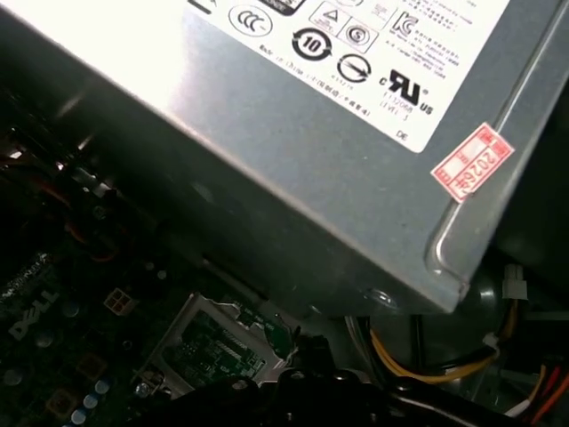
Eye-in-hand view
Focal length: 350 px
range to the point at (296, 337) (m) = 0.188
range to the point at (462, 87) (m) = 0.061
range to the point at (203, 271) (m) = 0.187
